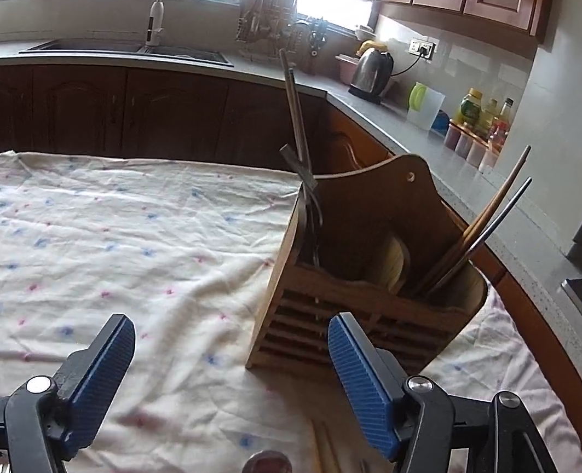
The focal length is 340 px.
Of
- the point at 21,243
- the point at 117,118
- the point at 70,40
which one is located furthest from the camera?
the point at 70,40

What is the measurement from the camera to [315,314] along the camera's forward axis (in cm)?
22.1

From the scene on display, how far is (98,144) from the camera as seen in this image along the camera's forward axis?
3.411 ft

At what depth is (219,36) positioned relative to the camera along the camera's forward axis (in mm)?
1382

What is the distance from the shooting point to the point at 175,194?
412 mm

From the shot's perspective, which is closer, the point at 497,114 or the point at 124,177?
the point at 124,177

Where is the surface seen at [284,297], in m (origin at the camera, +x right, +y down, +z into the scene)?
(-0.003, 0.039, 0.213)

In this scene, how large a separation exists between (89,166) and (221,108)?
797mm

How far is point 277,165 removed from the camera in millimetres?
1308

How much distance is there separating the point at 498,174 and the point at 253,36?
1131 mm

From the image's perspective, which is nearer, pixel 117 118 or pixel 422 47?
pixel 117 118

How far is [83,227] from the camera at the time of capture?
31.7cm

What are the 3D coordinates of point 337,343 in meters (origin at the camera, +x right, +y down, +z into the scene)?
(0.017, 0.037, 0.112)

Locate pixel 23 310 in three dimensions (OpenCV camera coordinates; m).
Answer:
(-0.220, 0.065, 0.213)

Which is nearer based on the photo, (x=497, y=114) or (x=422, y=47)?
(x=497, y=114)

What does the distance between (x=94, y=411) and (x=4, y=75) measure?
1274mm

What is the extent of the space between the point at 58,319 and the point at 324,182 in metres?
0.237

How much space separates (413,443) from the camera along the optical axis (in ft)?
0.197

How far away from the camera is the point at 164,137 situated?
111.5 centimetres

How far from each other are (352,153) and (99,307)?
0.907 metres

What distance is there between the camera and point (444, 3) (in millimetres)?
898

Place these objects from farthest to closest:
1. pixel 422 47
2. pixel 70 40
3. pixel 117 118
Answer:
pixel 422 47
pixel 70 40
pixel 117 118

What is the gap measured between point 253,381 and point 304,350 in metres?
0.050
